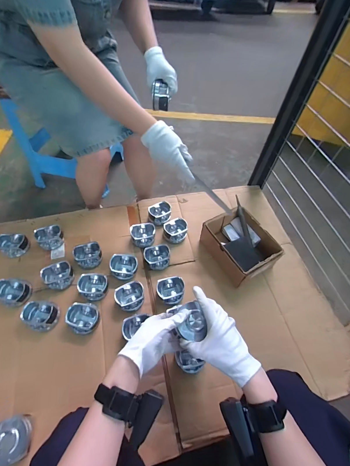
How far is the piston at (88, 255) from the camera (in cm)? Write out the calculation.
Opposite edges: (72, 255), (101, 255)
Actual span ≈ 8.7 cm
Span in the image = 101 - 72 = 29 px
Focal length ≈ 230 px
Depth = focal length × actual span / span in the image = 230 × 8.7 / 29 = 69.0 cm
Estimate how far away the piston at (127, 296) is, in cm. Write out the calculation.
Opposite edges: (132, 281), (132, 312)
Actual span ≈ 8.6 cm
Span in the image = 312 - 281 = 31 px
Depth = focal length × actual span / span in the image = 230 × 8.6 / 31 = 63.8 cm
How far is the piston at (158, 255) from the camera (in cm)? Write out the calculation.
Opposite edges: (143, 257), (170, 257)
Actual span ≈ 8.2 cm
Span in the image = 170 - 143 = 27 px
Depth = focal length × actual span / span in the image = 230 × 8.2 / 27 = 69.9 cm
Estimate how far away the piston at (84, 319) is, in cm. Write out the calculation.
Opposite edges: (65, 318), (99, 318)
Actual span ≈ 9.0 cm
Span in the image = 99 - 65 = 34 px
Depth = focal length × actual span / span in the image = 230 × 9.0 / 34 = 60.9 cm
